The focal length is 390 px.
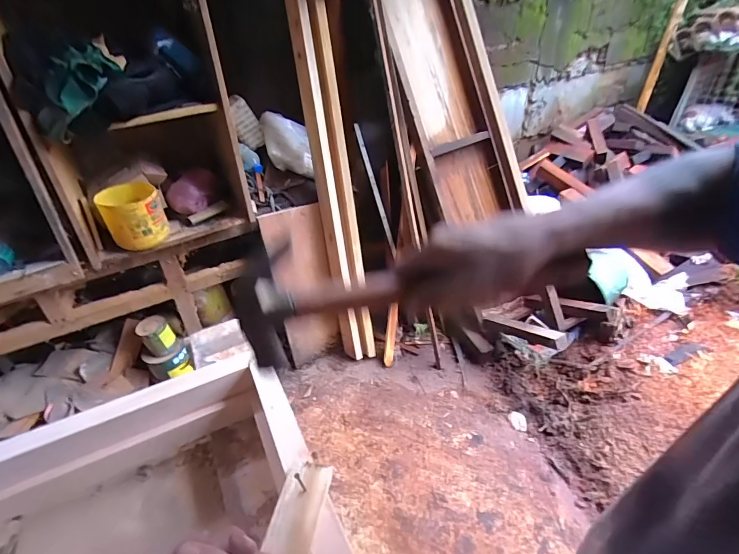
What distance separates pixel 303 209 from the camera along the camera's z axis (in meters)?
1.529

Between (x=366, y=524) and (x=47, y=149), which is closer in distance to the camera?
(x=47, y=149)

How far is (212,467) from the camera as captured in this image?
0.539 meters

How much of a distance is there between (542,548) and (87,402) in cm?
172.9

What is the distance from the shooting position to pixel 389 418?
1538 mm

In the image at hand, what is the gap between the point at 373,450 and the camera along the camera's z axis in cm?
141.5

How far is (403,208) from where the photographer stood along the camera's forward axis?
1.776 m

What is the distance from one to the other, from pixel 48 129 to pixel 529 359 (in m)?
1.838

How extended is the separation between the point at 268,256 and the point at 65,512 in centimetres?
114.0

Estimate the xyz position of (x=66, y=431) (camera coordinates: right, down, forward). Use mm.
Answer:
(-392, 200, 501)

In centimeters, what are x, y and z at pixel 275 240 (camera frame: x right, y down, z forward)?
(-37.6, -14.7, 155.2)

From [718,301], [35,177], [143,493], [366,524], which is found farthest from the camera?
[718,301]

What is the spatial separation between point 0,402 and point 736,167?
215.3 cm

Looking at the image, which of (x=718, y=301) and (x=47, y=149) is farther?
(x=718, y=301)

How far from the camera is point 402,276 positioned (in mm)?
321

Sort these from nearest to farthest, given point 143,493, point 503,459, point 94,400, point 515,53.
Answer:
point 143,493 → point 503,459 → point 94,400 → point 515,53

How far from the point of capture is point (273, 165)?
1570mm

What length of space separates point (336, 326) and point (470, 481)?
828mm

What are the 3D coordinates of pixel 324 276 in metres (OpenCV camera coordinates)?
(-0.199, -0.001, 1.696)

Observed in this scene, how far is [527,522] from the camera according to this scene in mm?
1196

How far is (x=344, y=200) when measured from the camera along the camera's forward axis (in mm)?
1616

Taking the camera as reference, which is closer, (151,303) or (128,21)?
(128,21)
